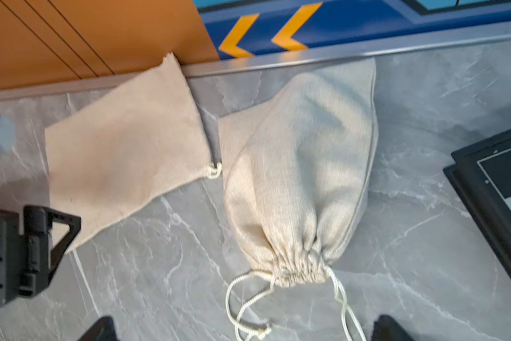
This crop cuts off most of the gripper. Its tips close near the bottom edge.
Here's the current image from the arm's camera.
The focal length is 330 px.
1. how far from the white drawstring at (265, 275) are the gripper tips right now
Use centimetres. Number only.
21.1
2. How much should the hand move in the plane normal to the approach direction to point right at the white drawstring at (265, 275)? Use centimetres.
right: 1.8, then down: 14.3
